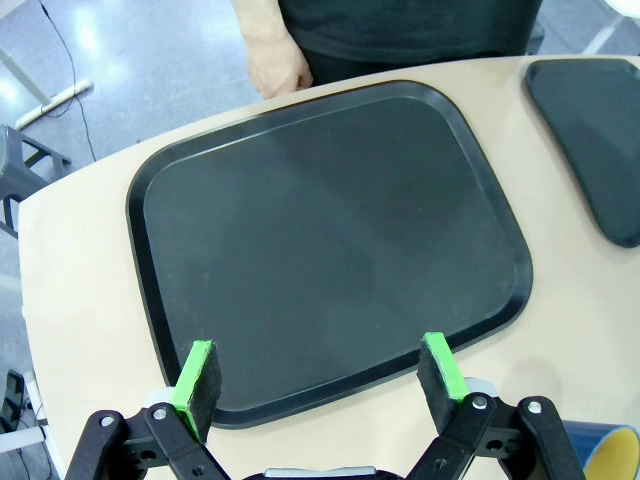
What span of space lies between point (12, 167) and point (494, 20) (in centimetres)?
134.7

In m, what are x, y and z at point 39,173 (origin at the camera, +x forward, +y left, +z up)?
(1.265, 1.258, 0.330)

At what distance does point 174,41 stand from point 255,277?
1620 mm

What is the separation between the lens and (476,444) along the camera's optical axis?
0.253 feet

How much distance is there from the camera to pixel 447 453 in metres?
0.07

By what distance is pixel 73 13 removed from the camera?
1.50 metres

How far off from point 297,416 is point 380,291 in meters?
0.13

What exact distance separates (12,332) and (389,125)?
1636 millimetres

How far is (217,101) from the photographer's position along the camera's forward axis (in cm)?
134.1

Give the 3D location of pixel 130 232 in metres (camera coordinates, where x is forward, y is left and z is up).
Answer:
(0.302, 0.173, 0.013)

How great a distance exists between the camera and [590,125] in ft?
1.18

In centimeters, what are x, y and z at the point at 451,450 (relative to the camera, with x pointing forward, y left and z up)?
(7.5, -3.3, -5.0)

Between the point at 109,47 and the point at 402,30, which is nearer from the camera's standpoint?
the point at 402,30

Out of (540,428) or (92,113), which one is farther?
(92,113)

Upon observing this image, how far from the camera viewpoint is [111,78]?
137.4 cm

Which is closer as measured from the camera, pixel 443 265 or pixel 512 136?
pixel 443 265

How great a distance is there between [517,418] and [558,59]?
508 millimetres

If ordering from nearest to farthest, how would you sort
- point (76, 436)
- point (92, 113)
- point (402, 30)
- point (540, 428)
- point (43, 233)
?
1. point (540, 428)
2. point (76, 436)
3. point (43, 233)
4. point (402, 30)
5. point (92, 113)

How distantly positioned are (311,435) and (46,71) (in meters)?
2.15

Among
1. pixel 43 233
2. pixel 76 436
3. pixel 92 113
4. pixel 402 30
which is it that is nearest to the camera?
pixel 76 436

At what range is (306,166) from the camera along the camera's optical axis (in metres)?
0.33

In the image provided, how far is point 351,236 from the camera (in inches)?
12.45

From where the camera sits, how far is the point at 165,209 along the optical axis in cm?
32.0
